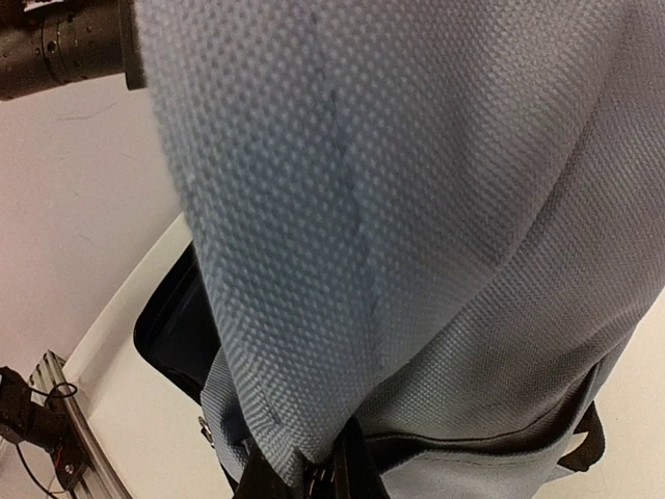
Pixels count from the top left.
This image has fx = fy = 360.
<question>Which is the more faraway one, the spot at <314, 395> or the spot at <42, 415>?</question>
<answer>the spot at <42, 415></answer>
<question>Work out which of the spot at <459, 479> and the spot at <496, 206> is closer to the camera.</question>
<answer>The spot at <496, 206> is nearer.</answer>
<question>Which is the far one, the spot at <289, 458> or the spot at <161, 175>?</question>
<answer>The spot at <161, 175>.</answer>
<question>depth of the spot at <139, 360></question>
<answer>Roughly 18.0 inches.</answer>
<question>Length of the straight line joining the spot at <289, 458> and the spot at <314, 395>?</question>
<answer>roughly 0.6 inches</answer>
